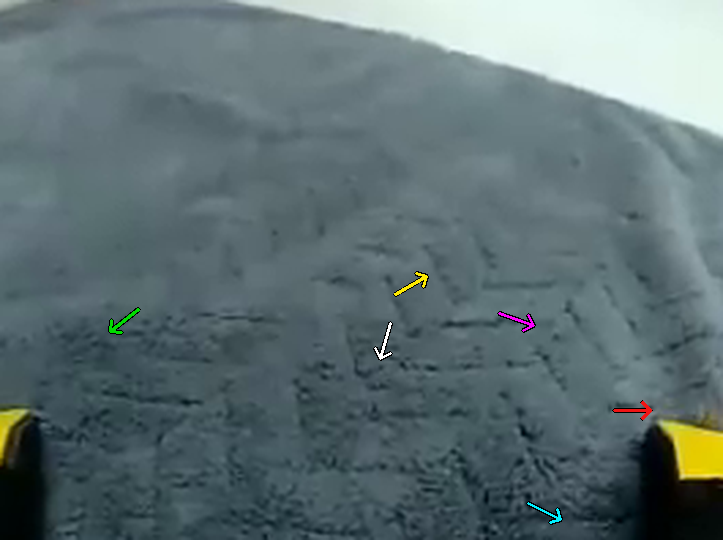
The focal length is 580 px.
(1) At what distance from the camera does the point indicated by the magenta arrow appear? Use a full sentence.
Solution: Relative to the camera, the point indicated by the magenta arrow sits at a depth of 0.152m.
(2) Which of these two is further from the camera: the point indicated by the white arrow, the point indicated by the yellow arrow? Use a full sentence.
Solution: Between the point indicated by the white arrow and the point indicated by the yellow arrow, the greater distance from the camera belongs to the point indicated by the yellow arrow.
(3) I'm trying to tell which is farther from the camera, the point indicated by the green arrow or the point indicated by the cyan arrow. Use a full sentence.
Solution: Ranking the point indicated by the green arrow and the point indicated by the cyan arrow by depth, the farther comes out as the point indicated by the green arrow.
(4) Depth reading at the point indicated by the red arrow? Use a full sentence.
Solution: The depth at the point indicated by the red arrow is 0.128m.
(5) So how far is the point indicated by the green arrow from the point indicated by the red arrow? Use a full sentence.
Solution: The actual distance between the point indicated by the green arrow and the point indicated by the red arrow is close to 0.138m.
